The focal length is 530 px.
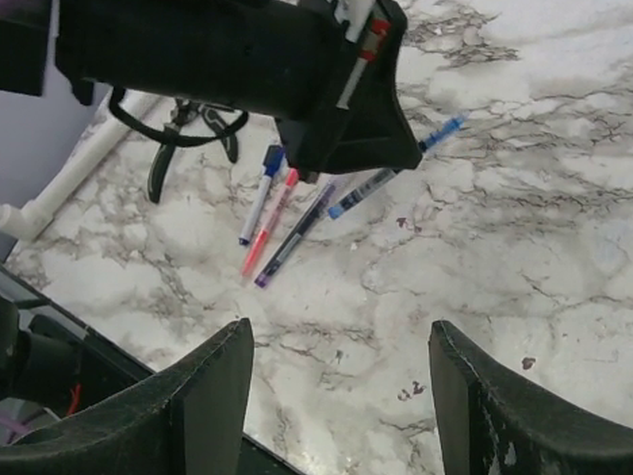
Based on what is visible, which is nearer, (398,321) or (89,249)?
(398,321)

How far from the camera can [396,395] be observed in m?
0.375

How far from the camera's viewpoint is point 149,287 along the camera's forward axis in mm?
556

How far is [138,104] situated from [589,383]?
0.584m

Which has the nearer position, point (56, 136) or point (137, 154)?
point (137, 154)

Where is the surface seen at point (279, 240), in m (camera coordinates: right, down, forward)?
(-0.033, 0.003, 0.493)

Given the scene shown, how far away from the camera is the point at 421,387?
36.8 centimetres

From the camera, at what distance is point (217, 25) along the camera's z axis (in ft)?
0.785

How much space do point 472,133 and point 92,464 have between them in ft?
1.367

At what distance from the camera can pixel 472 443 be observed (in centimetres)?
8.8

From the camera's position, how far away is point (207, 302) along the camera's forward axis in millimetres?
507

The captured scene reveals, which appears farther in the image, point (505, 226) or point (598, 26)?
point (598, 26)

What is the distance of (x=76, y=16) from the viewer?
0.221m

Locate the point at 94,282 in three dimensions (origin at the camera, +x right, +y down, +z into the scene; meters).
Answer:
(-0.247, 0.050, 0.607)

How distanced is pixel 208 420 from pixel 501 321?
29.3cm

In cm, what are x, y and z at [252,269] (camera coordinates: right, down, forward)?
(-5.8, 3.0, 49.5)

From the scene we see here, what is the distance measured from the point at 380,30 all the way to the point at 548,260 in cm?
20.6

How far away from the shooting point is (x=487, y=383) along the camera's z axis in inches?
3.61

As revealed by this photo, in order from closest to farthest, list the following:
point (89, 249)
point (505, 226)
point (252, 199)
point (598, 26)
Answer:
1. point (505, 226)
2. point (598, 26)
3. point (252, 199)
4. point (89, 249)

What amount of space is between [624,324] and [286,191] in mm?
308

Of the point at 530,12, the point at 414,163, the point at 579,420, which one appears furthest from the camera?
the point at 530,12

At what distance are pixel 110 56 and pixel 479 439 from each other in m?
0.215

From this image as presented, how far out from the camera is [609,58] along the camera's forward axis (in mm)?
398
